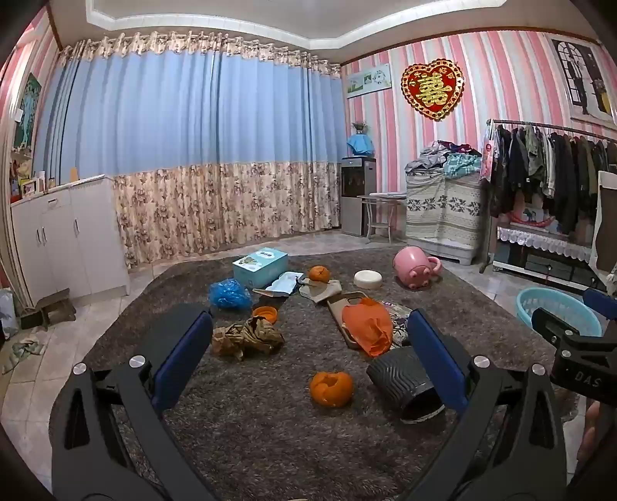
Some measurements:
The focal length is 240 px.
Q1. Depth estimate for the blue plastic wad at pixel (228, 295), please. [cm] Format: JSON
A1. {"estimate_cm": 38.7}

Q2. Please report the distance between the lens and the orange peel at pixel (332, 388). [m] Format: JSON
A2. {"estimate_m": 0.204}

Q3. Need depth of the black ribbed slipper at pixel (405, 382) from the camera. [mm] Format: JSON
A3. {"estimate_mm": 180}

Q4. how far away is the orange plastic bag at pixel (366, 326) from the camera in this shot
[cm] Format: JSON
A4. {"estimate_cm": 30.7}

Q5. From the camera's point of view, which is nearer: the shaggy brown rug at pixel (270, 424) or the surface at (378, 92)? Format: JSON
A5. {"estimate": "shaggy brown rug at pixel (270, 424)"}

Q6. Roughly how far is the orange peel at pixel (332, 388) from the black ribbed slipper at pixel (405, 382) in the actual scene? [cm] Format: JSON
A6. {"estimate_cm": 7.2}

